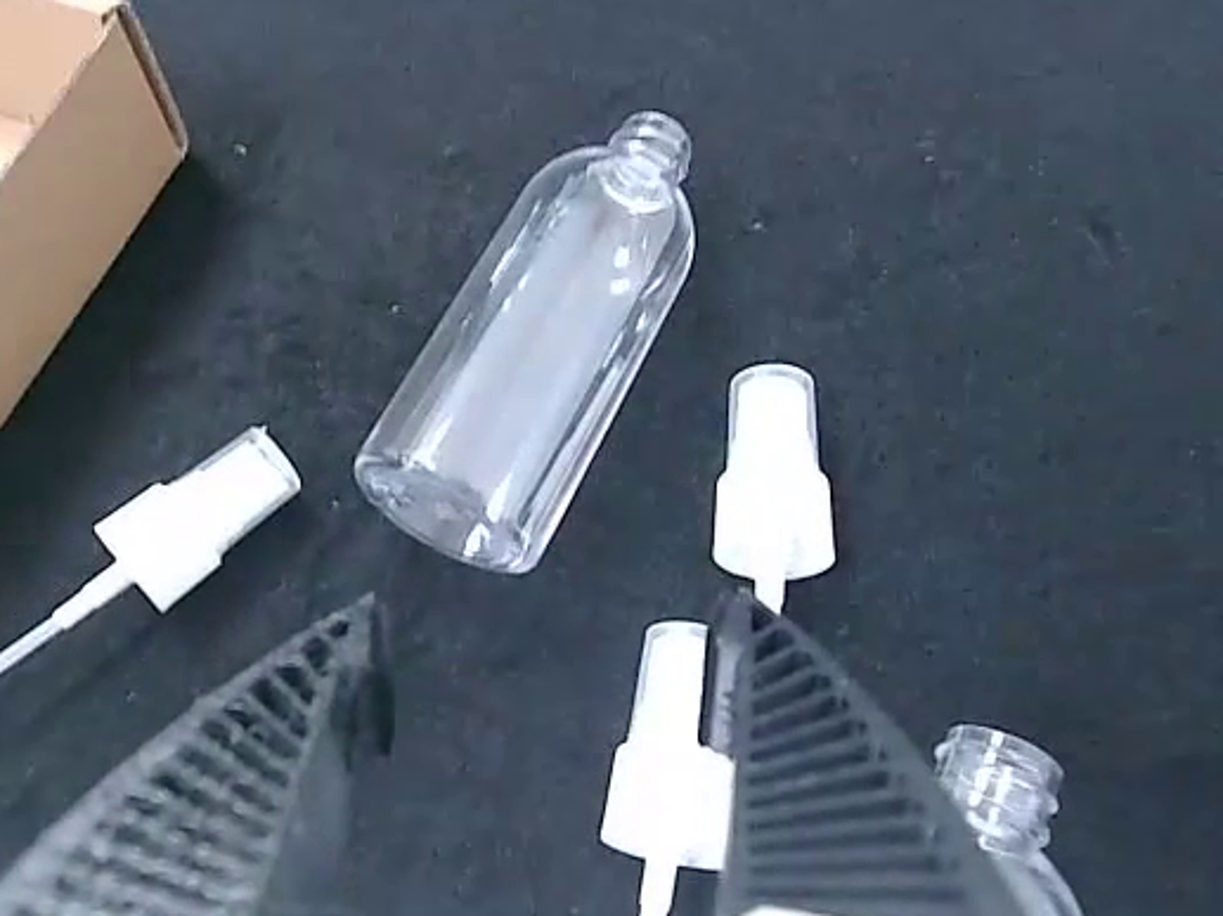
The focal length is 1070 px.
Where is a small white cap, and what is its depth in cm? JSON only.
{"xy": [169, 538], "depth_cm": 21.6}
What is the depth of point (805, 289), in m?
0.241
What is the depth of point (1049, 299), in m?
0.233
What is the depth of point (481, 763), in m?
0.207
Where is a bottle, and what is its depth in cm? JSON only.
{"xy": [474, 462], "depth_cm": 20.2}
